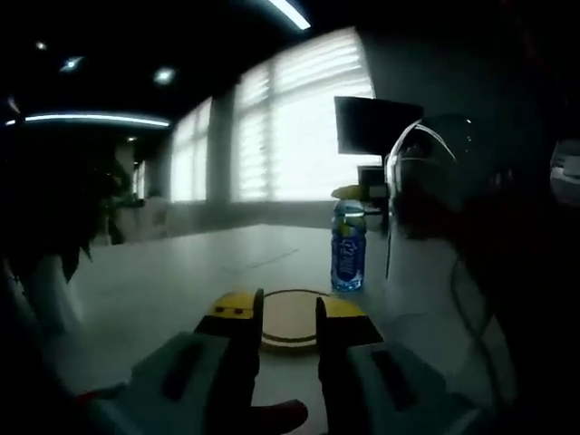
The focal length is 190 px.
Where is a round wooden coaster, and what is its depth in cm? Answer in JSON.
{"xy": [288, 331], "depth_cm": 21.8}
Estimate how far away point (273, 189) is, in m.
1.930
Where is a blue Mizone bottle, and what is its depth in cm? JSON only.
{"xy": [349, 224], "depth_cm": 34.8}
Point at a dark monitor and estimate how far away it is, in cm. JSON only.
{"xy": [369, 124], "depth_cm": 101.9}
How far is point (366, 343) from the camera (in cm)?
6.0
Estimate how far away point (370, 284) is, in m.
0.376
